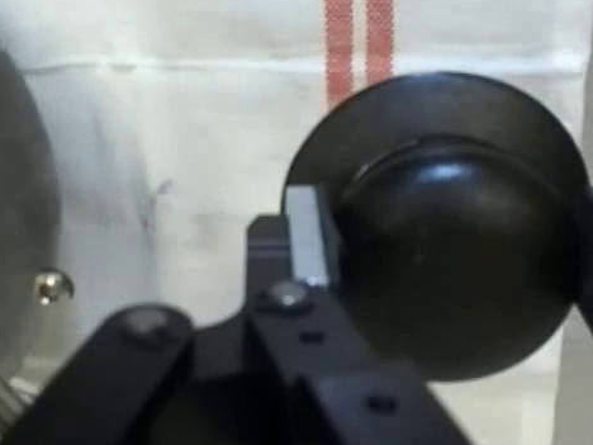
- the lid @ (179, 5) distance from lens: 0.336 meters
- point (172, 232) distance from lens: 0.386 meters
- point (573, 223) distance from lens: 0.166 meters
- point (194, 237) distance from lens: 0.386 meters
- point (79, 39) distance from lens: 0.345 meters
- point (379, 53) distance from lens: 0.341 meters
